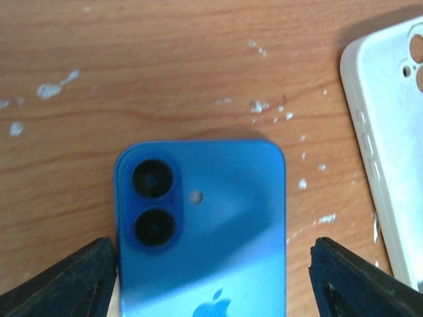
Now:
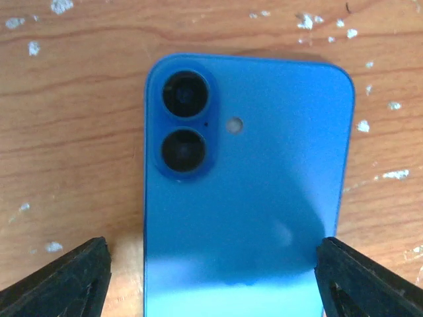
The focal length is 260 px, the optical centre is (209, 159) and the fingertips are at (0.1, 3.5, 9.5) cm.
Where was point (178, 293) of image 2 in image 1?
out of view
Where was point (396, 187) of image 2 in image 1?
[328, 228]
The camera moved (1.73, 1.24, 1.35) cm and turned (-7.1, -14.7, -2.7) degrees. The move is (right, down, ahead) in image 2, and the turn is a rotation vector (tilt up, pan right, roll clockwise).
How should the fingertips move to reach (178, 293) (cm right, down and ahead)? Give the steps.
Match in image 1: out of view, so can't triangulate
Estimated depth ≈ 9.6 cm
Right of the camera = (x - centre x) * depth / focal length = (178 - 209) * 9.6 / 260 = -1.1 cm
Down from the camera = (y - centre y) * depth / focal length = (293 - 159) * 9.6 / 260 = 4.9 cm
Offset = (right, down, depth) - fingertips = (-1.1, 4.9, 9.6) - (0.1, 3.5, 9.5) = (-1.2, 1.4, 0.1) cm
Between the fingers? maybe
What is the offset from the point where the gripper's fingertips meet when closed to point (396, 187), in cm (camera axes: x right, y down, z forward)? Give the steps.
Match in image 1: (328, 228)
Lens distortion: small
Without the rotation = (328, 228) rotated by (7.1, 14.7, 2.7) degrees = (413, 211)
Shift in y = 211 - 187 = 24 px
Pixels from centre = 211 - 159 = 52 px
Depth = (focal length * move down - pixels from centre * move ahead) / shift = (260 * 1.24 - 52 * 1.35) / 24 = (322.4 - 70.2) / 24 = 252.2 / 24 = 10.5 cm
Right of the camera ≈ 7.7 cm
Down from the camera ≈ 1.2 cm
Offset = (right, down, depth) - fingertips = (7.7, 1.2, 10.5) - (0.1, 3.5, 9.5) = (7.6, -2.3, 1.0) cm
Between the fingers? no
